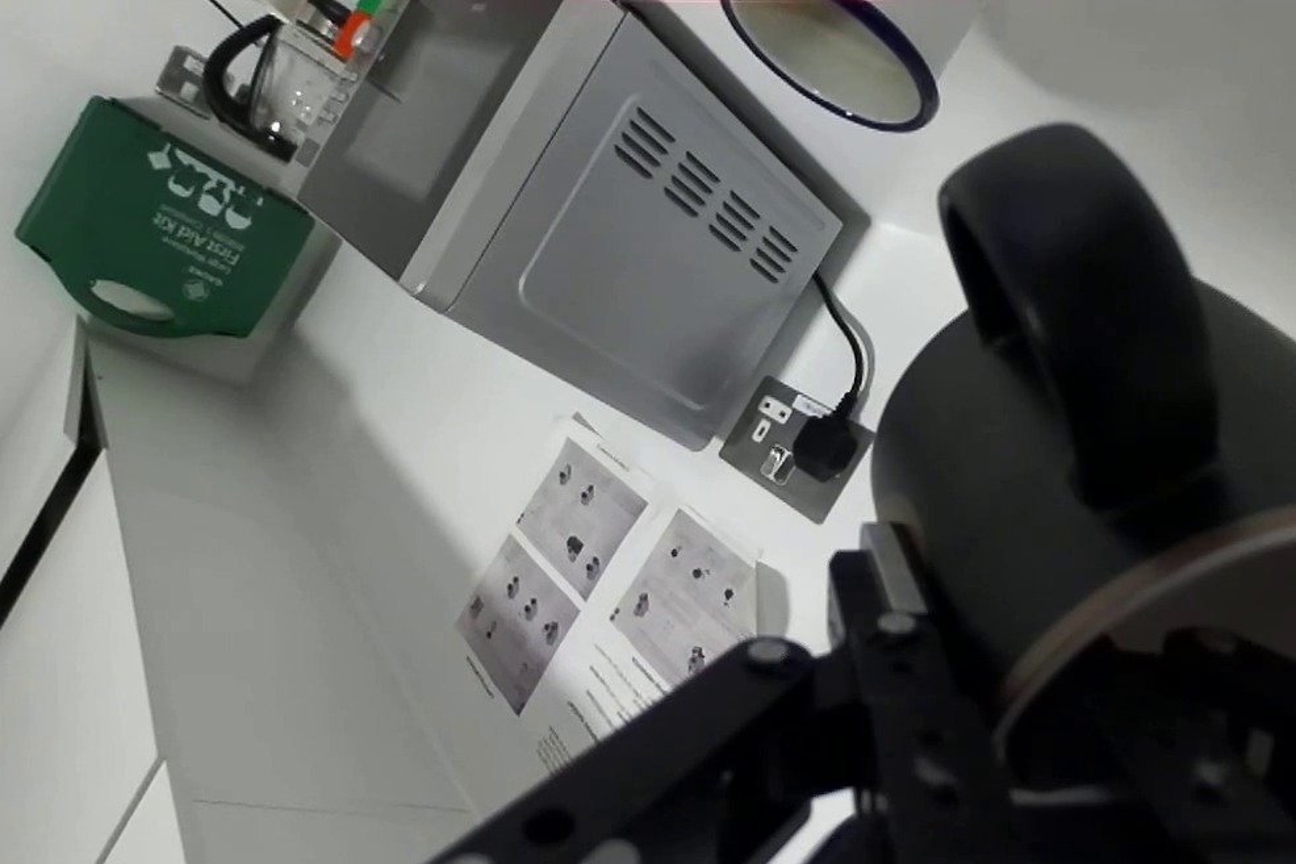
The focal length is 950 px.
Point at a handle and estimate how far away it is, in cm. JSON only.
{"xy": [1058, 238], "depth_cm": 11.7}
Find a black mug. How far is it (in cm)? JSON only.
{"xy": [1146, 478], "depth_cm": 12.2}
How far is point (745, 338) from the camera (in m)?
0.702
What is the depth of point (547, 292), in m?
0.597
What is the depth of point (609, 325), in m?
0.630
